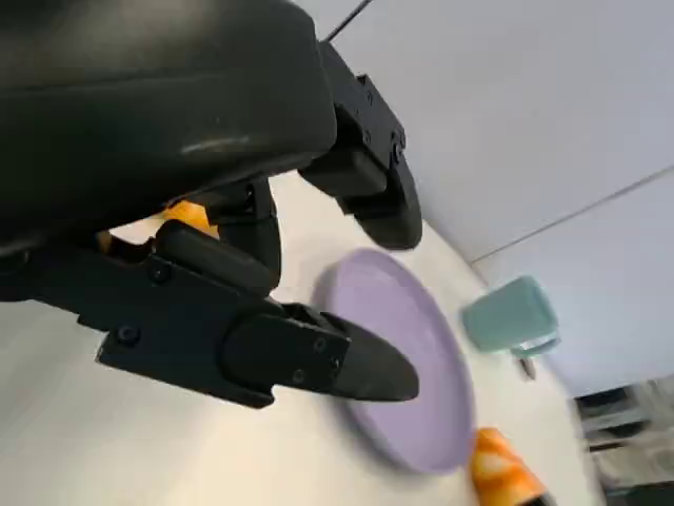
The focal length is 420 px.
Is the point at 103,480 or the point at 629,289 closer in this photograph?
the point at 103,480

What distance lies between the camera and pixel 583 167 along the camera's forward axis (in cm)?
53.9

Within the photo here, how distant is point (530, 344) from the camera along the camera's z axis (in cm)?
61.6

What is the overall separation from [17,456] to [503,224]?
23.93 inches

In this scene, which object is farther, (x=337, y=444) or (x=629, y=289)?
(x=629, y=289)

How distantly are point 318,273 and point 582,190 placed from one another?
0.41 m

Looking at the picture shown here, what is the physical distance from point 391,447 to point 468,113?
42.4 centimetres

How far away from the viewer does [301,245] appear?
373 mm

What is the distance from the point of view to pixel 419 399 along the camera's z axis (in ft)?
1.28

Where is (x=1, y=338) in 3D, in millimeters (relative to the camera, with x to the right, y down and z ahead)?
(-144, 36, 173)

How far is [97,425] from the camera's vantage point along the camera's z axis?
0.18 metres

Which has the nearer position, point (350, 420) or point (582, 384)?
point (350, 420)

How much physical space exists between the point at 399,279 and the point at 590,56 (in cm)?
33.5

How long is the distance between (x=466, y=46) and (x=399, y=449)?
450mm

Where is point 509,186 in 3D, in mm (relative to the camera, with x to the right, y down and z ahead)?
(235, -97, 585)

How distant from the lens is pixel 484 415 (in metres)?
0.48

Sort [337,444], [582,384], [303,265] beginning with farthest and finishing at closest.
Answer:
1. [582,384]
2. [303,265]
3. [337,444]

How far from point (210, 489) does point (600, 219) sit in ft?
1.93

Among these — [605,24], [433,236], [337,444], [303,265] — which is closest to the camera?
[337,444]

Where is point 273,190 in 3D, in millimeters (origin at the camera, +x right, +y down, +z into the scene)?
(-63, -59, 381)

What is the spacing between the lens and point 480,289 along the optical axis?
673 mm

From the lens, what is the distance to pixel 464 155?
0.58m

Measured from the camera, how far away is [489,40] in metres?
0.48
